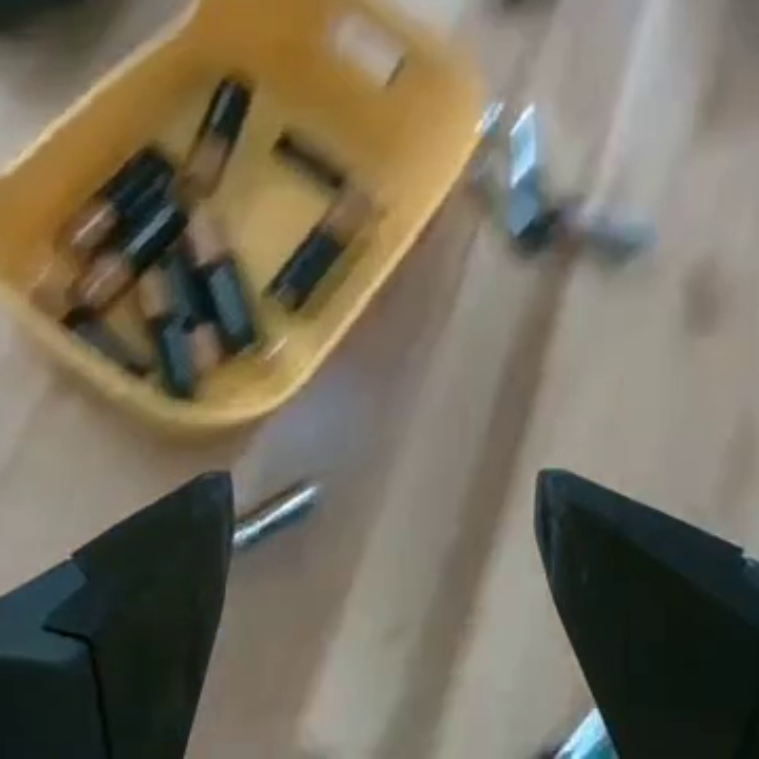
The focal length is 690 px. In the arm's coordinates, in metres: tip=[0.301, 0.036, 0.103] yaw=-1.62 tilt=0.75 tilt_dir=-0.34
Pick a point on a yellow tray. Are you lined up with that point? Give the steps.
Yellow tray: pixel (384, 114)
Spot straight below the gripper: (270, 573)
Gap right in the picture ~ 0.031 m
Gap up in the picture ~ 0.160 m
Picture right, in the arm's axes = (cos(yaw), sin(yaw)) = (cos(-1.62), sin(-1.62)) = (-0.049, -0.999)
Picture up, in the arm's axes = (-sin(yaw), cos(yaw)) = (0.999, -0.049)
Move = gap right * picture right + gap up * picture up = 0.031 * (-0.049, -0.999) + 0.160 * (0.999, -0.049) = (0.158, -0.039) m
Target = tip + move = (0.301, 0.036) + (0.158, -0.039) = (0.459, -0.003) m
Distance to move = sqrt(0.158**2 + (-0.039)**2) = 0.163 m
Lined up (within 0.02 m)? 0.163 >= 0.02, so no
